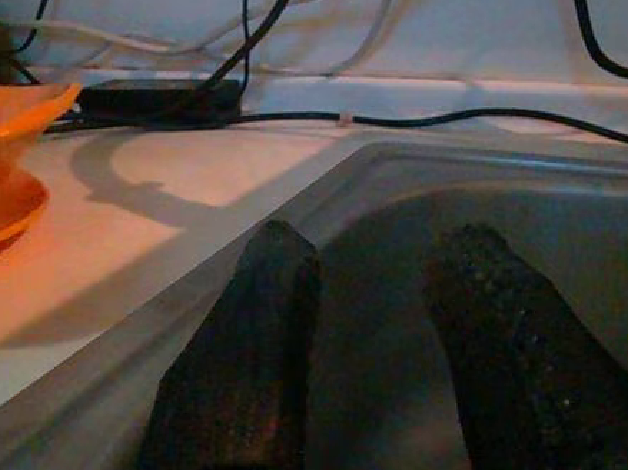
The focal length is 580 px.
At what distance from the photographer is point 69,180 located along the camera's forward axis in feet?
1.165

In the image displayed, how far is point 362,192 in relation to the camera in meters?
0.318

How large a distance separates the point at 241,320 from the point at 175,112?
0.415 meters

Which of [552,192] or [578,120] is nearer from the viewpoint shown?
[552,192]

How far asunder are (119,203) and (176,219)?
0.045 m

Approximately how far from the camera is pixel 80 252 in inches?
10.35

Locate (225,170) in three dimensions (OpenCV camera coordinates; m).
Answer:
(-0.055, -0.041, 0.360)

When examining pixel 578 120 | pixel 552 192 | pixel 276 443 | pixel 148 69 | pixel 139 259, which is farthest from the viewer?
pixel 148 69

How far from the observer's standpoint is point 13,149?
24.6 cm

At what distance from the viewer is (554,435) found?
0.197 feet

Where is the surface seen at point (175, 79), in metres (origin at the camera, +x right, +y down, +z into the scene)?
(-0.122, -0.137, 0.502)

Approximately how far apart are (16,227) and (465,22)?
1.005 feet

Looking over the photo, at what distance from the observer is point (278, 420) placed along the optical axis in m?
0.061

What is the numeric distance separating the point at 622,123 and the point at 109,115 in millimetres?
390

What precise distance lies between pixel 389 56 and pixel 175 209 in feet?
0.705

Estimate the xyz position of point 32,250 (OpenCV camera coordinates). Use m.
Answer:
(-0.129, 0.007, 0.267)

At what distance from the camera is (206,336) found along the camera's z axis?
0.072 m

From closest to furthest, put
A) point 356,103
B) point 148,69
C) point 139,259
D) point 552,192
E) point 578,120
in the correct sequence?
1. point 139,259
2. point 552,192
3. point 578,120
4. point 356,103
5. point 148,69

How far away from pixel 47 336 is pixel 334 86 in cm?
31.2

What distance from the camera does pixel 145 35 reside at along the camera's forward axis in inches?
20.08

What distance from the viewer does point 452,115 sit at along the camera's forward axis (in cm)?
41.9

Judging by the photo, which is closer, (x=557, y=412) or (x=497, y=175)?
(x=557, y=412)

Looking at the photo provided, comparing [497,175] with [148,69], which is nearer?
[497,175]
